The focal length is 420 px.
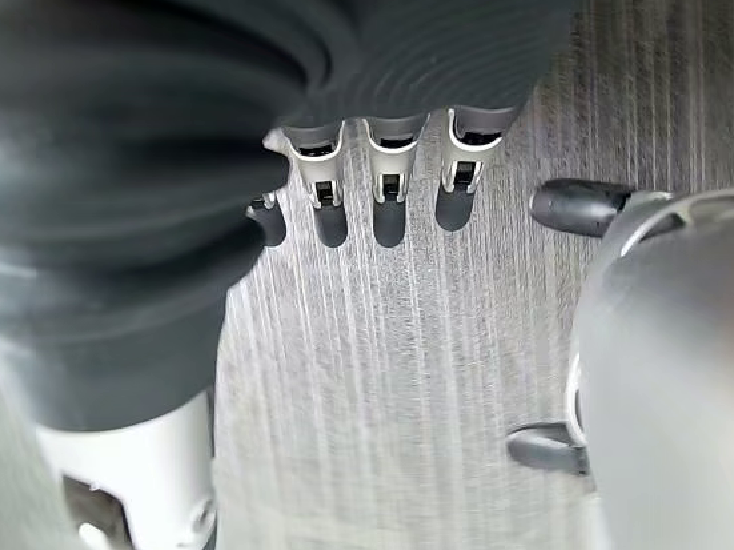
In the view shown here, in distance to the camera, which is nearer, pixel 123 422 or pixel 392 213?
pixel 123 422

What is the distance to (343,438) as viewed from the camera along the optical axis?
800mm

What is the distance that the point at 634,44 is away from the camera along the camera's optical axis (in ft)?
1.832

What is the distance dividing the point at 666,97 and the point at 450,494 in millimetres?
698

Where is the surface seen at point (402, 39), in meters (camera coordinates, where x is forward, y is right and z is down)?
(0.072, 0.006, -0.040)

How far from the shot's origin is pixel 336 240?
0.195m

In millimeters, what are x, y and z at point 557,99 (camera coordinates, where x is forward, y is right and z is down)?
(596, 263, -242)

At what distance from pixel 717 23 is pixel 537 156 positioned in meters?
0.249

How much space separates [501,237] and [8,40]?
2.162 ft

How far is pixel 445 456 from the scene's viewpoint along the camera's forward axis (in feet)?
2.444

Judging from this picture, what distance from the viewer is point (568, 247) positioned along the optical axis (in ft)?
2.057

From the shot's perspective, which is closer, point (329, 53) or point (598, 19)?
point (329, 53)

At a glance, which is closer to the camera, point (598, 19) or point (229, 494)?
point (598, 19)

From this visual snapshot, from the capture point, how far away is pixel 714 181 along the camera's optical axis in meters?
0.562

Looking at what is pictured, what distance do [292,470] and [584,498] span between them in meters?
0.532

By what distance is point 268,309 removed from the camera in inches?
31.36

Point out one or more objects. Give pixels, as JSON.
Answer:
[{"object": "floor", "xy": [390, 384]}]

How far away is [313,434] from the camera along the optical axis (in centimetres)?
81.7
